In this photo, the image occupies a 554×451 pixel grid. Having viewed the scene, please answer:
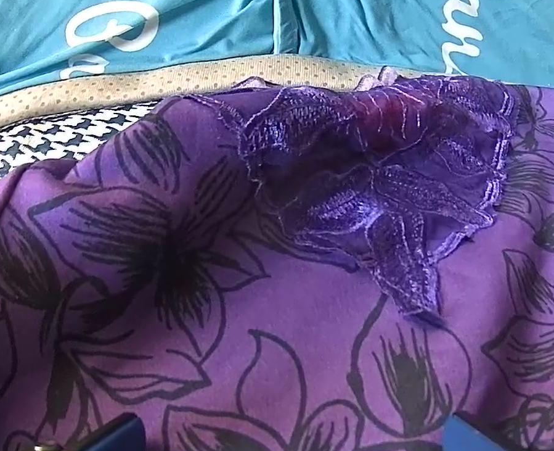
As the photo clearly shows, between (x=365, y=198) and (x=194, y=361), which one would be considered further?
(x=365, y=198)

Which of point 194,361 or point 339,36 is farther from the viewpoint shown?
point 339,36

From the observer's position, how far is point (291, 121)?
20.2 centimetres

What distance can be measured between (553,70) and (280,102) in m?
0.32

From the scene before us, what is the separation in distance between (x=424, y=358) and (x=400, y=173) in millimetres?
102

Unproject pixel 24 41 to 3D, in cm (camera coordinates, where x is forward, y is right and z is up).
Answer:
(31.1, -20.0, 15.8)

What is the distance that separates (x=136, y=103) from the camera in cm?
32.0

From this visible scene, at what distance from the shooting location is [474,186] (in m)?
0.23

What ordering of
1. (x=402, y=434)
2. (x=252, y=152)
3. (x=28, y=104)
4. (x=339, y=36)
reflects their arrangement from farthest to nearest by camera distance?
(x=339, y=36) → (x=28, y=104) → (x=252, y=152) → (x=402, y=434)

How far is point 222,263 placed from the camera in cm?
18.3

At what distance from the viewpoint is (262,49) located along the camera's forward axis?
342 mm

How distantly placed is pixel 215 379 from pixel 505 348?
11.3cm

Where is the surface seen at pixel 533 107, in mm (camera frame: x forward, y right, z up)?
(294, 184, 95)

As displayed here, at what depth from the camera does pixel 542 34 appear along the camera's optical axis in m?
0.35

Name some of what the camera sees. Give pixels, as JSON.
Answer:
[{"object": "lace neck panel", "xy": [377, 181]}, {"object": "purple garment", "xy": [297, 317]}]

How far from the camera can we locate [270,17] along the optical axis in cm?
32.9

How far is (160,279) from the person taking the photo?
170 millimetres

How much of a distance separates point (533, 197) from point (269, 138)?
0.479 feet
